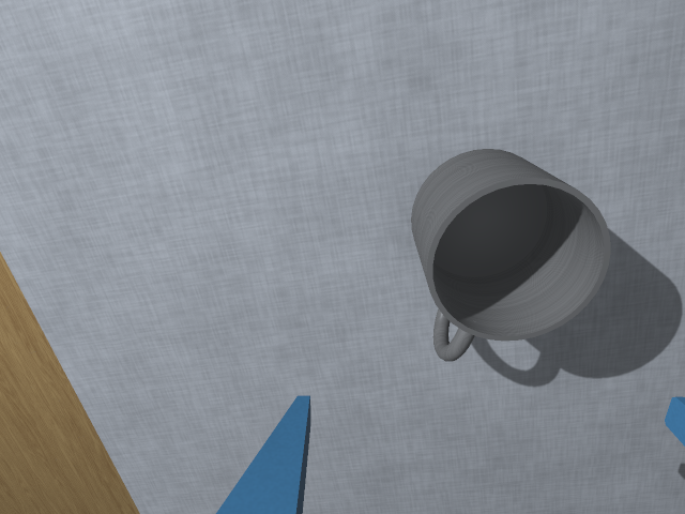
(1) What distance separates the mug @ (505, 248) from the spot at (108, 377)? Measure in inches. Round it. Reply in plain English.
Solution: From the mug @ (505, 248) to the spot at (108, 377) it is 13 in.
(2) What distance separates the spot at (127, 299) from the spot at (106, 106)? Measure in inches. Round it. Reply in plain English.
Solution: From the spot at (127, 299) to the spot at (106, 106) it is 5 in.
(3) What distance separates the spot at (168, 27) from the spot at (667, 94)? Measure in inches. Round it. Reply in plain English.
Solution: From the spot at (168, 27) to the spot at (667, 94) it is 11 in.
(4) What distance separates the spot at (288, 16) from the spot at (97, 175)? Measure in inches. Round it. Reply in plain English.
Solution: From the spot at (288, 16) to the spot at (97, 175) it is 6 in.
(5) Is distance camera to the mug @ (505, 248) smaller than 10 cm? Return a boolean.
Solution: False
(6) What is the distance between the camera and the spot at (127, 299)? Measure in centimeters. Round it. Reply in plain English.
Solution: From the lens, the spot at (127, 299) is about 32 cm away.
